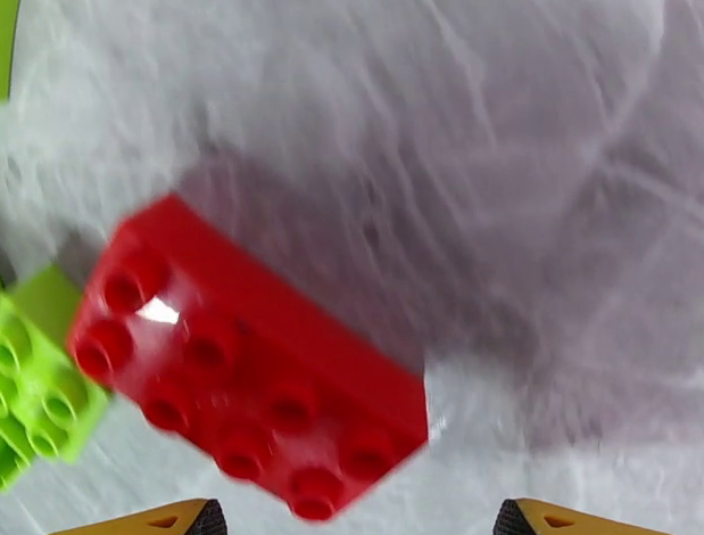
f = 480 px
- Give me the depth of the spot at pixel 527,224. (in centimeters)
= 8
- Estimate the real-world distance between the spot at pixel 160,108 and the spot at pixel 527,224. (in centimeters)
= 7
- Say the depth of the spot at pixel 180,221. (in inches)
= 3
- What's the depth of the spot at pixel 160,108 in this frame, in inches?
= 3
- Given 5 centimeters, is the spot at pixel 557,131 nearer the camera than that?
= nope
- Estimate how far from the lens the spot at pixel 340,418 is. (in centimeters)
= 8
